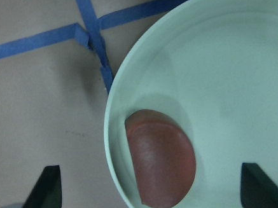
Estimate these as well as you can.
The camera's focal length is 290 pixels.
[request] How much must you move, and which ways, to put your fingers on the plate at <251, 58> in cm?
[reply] 7.5 centimeters right, 5.7 centimeters up and 5.4 centimeters forward in the hand's frame.
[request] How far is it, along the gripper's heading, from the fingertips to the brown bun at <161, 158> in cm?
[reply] 2.1 centimeters.
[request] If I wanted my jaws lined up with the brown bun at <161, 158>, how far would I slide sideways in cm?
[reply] Best guess: 1.0 centimeters right.
